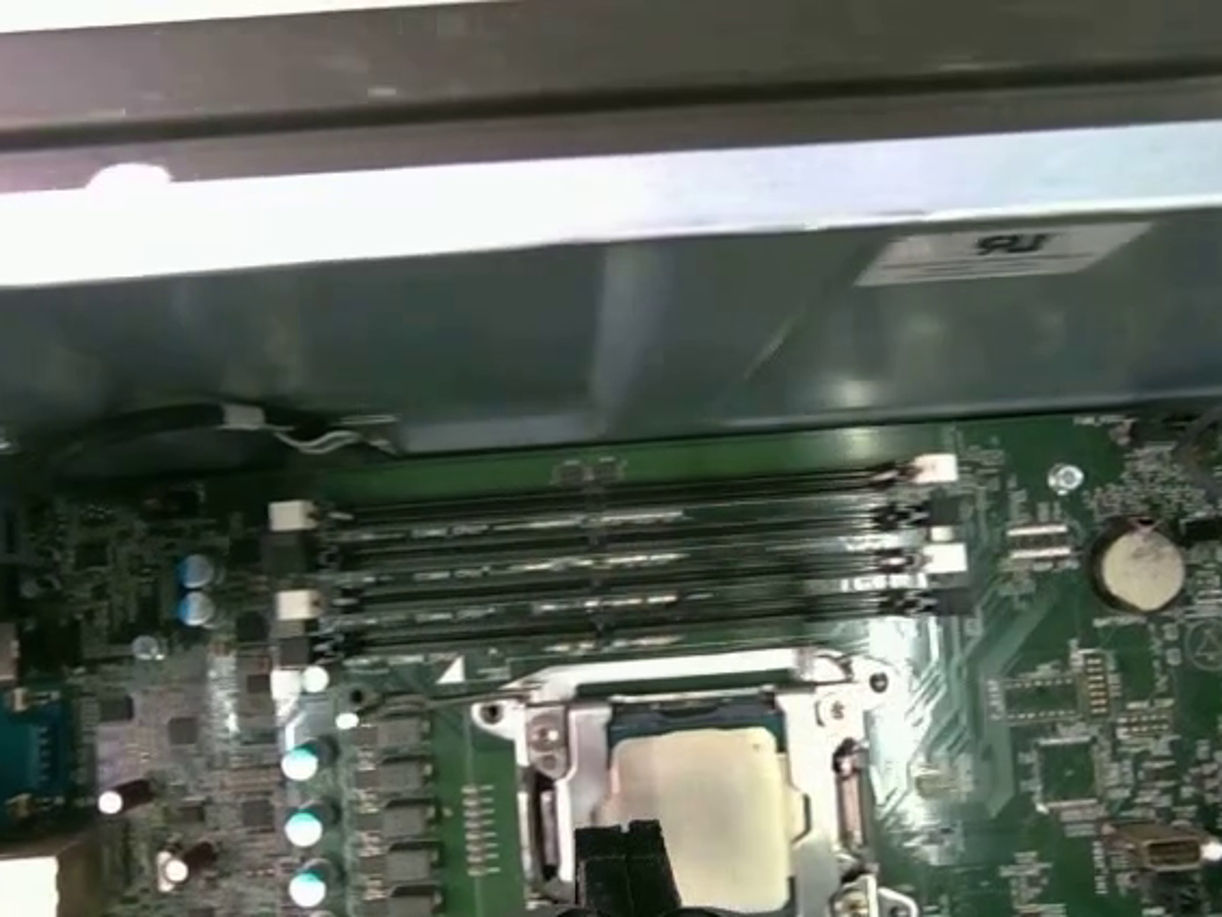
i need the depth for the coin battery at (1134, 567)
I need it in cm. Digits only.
20.6
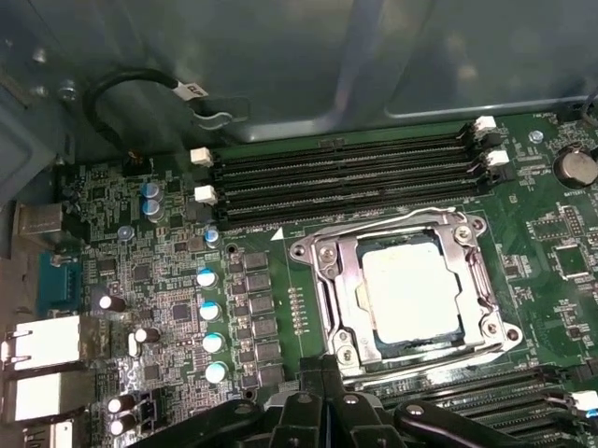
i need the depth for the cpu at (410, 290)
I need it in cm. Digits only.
17.1
